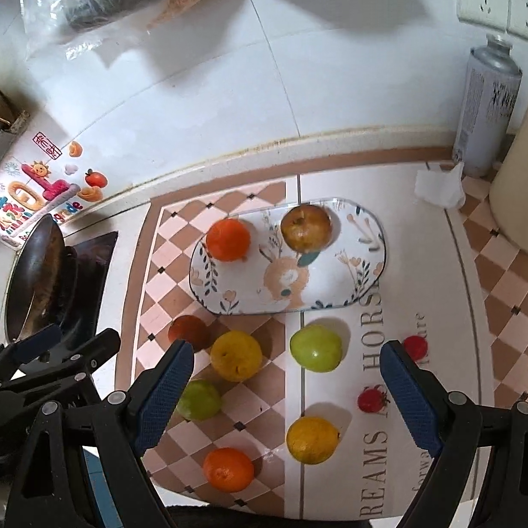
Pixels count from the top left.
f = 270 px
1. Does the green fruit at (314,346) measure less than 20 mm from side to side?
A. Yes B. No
B
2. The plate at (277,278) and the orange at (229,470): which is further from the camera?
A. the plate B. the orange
A
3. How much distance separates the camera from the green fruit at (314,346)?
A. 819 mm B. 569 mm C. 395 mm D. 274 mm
D
